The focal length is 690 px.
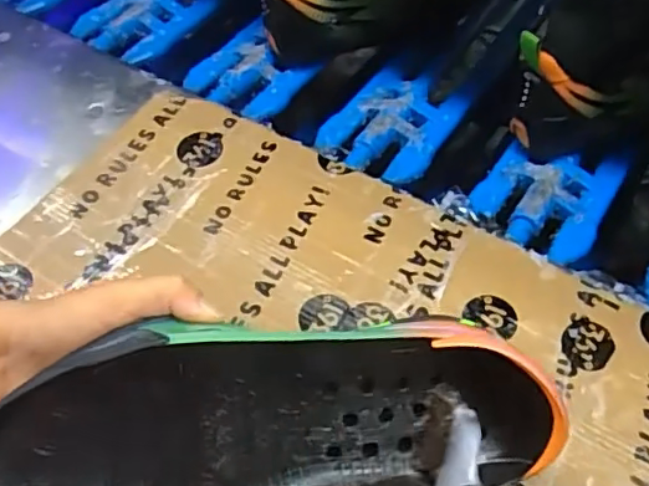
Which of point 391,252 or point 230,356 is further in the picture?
point 391,252

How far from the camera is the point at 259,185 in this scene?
50.8 cm

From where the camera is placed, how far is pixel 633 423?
390 millimetres

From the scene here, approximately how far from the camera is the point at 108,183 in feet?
1.683

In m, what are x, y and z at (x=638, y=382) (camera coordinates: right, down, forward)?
(0.186, 0.083, 0.404)

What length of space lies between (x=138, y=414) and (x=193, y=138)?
27.0cm

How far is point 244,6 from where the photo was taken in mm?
719

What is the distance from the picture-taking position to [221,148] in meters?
0.530

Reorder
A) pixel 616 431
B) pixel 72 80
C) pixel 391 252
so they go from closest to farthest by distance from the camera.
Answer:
1. pixel 616 431
2. pixel 391 252
3. pixel 72 80

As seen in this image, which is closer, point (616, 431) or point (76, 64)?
point (616, 431)

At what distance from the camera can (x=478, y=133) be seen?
896mm

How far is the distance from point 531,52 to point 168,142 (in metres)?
0.278

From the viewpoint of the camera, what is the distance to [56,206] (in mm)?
502

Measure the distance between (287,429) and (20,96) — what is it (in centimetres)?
41.5

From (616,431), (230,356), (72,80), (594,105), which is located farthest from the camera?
(72,80)

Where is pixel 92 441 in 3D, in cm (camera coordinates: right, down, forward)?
(-10.5, 9.0, 31.3)

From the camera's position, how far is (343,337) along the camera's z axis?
1.028ft

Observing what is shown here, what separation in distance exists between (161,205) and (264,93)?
0.587ft

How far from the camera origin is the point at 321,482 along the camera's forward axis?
322 millimetres

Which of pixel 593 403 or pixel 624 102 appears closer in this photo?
pixel 593 403

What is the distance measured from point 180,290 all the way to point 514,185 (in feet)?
1.078

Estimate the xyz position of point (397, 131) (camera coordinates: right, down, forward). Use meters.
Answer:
(0.062, -0.095, 0.589)

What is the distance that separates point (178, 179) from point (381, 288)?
0.576 ft
